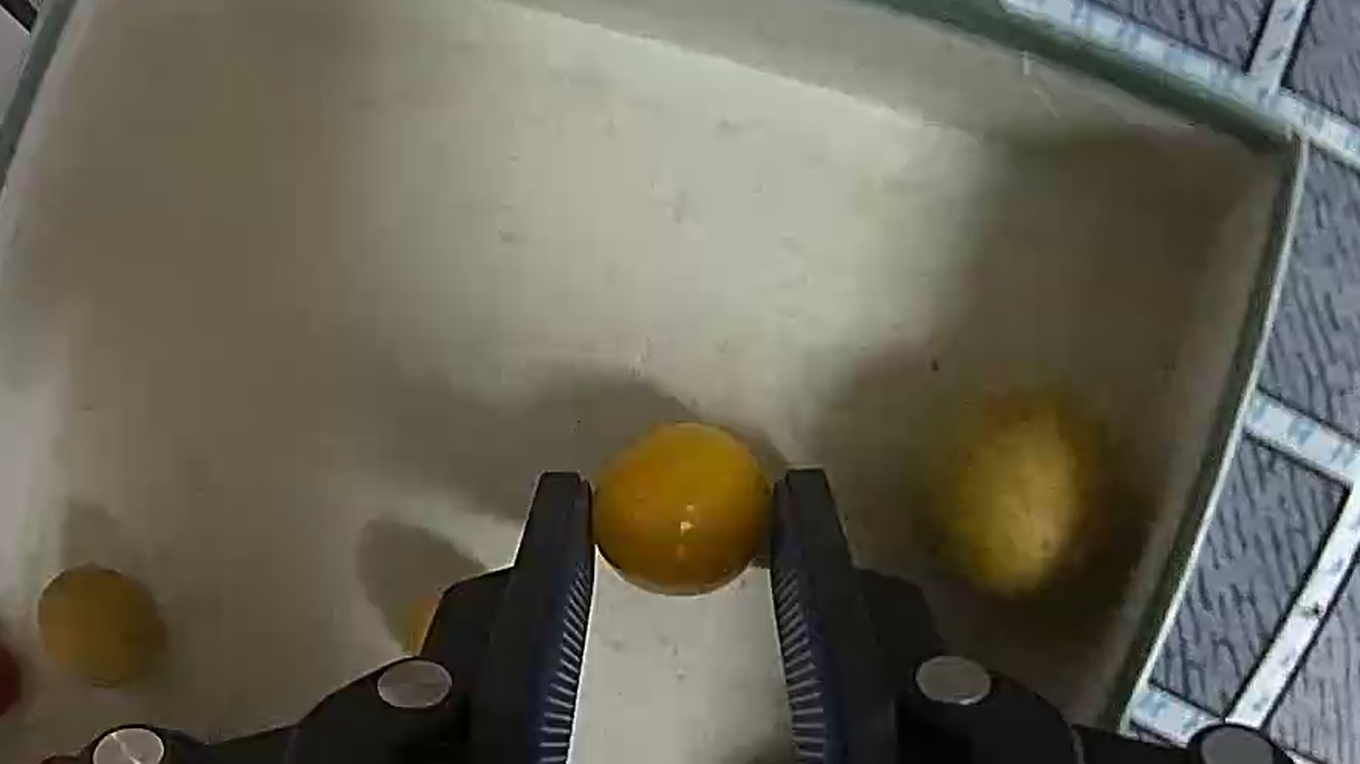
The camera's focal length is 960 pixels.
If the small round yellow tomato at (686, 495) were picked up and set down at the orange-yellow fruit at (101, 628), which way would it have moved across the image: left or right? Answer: left
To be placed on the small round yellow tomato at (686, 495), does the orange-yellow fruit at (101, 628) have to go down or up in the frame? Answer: up
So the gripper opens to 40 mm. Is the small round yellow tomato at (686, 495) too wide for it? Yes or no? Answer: no
